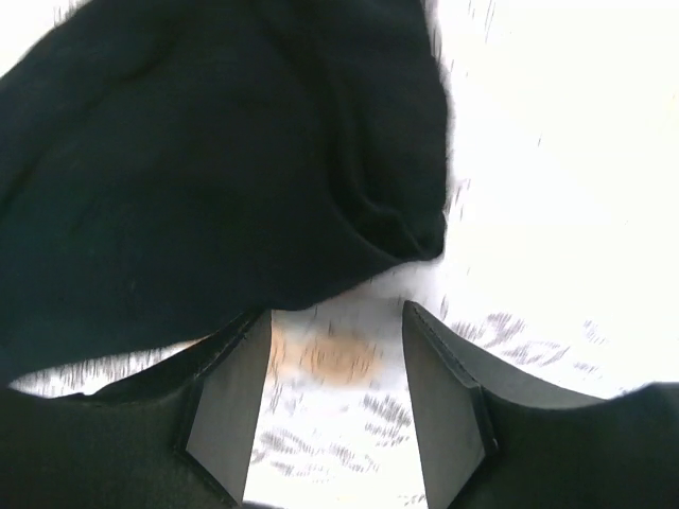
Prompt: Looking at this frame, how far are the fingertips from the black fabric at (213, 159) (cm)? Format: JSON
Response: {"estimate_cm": 6.6}

